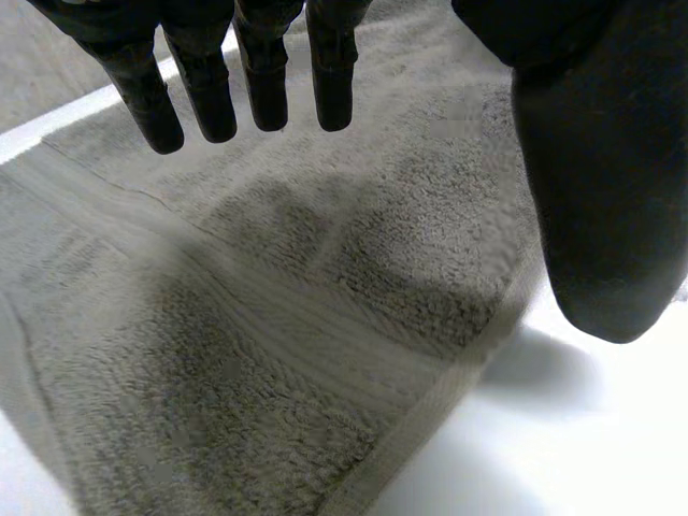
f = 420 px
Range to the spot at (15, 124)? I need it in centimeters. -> 57.5 cm.
